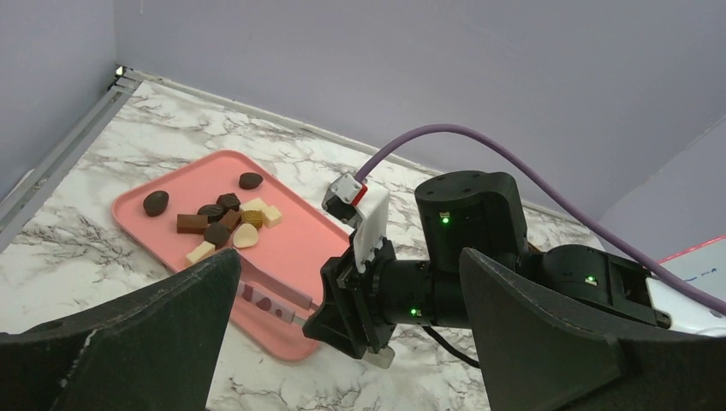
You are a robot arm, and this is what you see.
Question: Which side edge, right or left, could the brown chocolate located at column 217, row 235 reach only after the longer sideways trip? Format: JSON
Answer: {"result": "right"}

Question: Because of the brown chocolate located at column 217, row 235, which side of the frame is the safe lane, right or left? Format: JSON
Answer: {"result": "right"}

